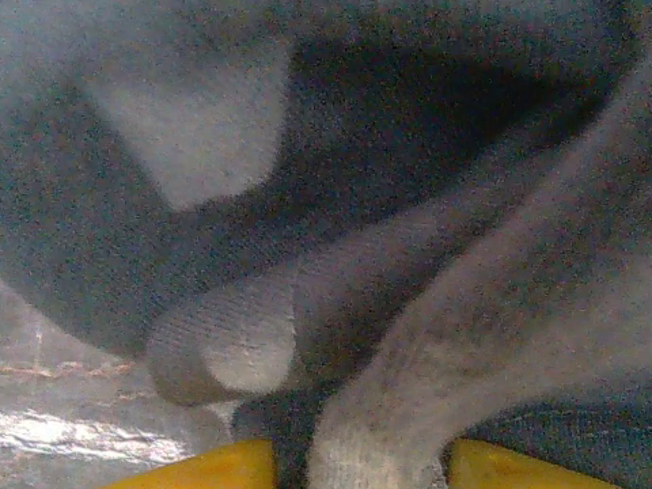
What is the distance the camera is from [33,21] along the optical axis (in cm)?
10.3

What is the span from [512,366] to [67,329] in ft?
0.31

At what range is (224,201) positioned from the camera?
11.2cm

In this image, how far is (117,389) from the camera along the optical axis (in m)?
0.12

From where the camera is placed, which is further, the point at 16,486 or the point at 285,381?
the point at 16,486

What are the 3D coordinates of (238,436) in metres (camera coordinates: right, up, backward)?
(-0.019, -0.043, -0.117)

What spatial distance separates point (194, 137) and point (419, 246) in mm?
52

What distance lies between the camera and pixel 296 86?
0.341ft

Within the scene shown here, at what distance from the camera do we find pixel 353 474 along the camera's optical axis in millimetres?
87

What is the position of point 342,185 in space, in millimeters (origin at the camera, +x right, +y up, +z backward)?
(4, 12, -107)

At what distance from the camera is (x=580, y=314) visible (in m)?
0.07

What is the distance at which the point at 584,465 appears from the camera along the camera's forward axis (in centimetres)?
9.0

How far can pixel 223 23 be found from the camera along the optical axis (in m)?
0.10

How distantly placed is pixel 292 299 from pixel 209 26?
2.05 inches

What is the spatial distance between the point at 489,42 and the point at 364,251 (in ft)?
0.14

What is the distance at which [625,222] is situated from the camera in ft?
0.22

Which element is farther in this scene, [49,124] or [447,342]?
[49,124]

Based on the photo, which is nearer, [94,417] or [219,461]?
[219,461]

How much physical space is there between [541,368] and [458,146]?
48 mm

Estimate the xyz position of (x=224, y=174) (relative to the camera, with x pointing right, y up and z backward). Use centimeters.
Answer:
(-2.0, 1.4, -11.1)
